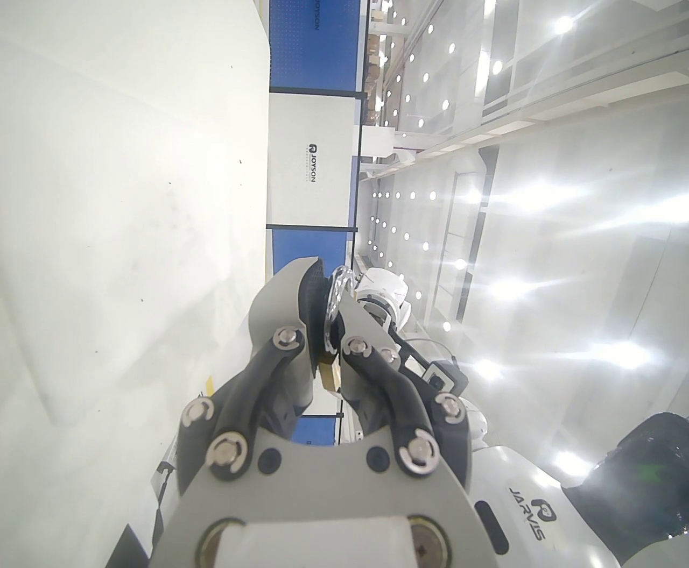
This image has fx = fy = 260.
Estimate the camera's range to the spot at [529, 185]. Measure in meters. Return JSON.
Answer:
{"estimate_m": 3.401}
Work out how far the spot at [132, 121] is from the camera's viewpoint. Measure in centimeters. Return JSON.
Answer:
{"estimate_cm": 18.3}
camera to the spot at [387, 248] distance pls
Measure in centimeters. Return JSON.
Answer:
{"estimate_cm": 752.0}
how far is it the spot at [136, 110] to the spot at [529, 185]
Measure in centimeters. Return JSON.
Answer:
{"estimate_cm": 444.8}
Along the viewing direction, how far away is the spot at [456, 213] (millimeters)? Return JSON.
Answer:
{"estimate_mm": 4867}
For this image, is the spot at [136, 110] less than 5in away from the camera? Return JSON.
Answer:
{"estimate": false}
